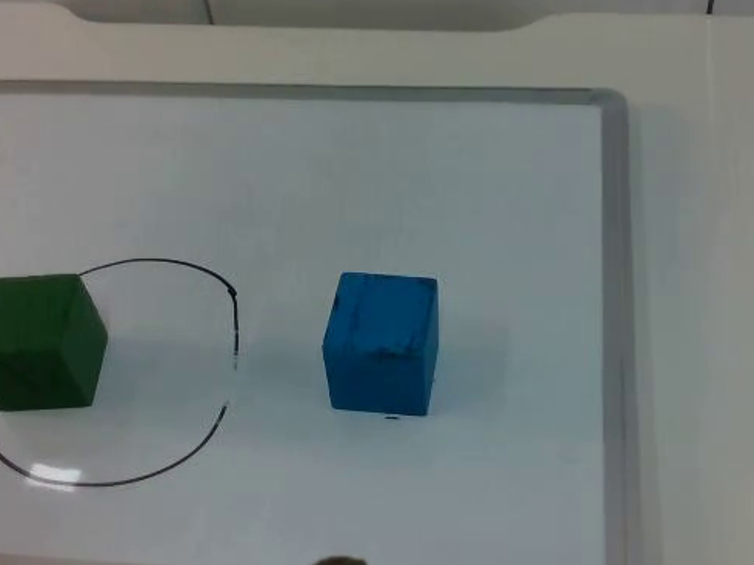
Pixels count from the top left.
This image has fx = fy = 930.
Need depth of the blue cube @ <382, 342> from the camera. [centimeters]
42.9 centimeters.
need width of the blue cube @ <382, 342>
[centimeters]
5.6 centimeters.
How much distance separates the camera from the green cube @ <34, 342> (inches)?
17.5 inches.
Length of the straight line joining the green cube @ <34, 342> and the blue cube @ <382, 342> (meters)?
0.164 meters.
